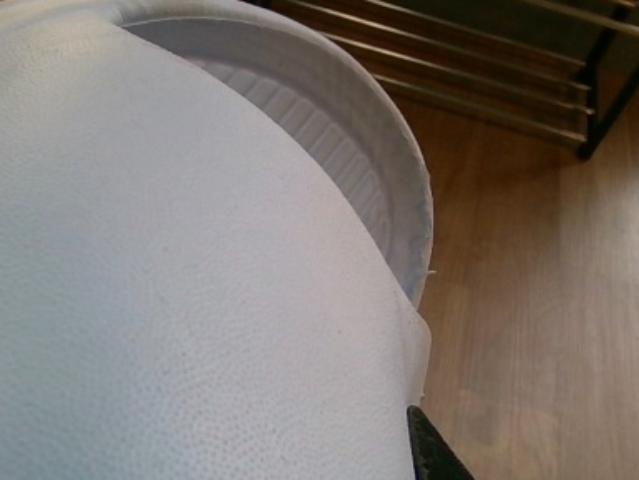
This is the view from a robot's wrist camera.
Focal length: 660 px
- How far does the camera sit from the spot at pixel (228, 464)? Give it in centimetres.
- The depth is 6 centimetres.
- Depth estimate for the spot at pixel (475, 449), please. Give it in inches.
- The camera is 23 inches from the spot at pixel (475, 449).
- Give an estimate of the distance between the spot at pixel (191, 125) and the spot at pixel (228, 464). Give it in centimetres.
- 4 centimetres or so.
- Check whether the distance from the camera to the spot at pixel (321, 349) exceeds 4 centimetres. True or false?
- True
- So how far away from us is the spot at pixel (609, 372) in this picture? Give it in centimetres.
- It's roughly 65 centimetres from the lens.
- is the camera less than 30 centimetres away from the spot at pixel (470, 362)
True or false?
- False
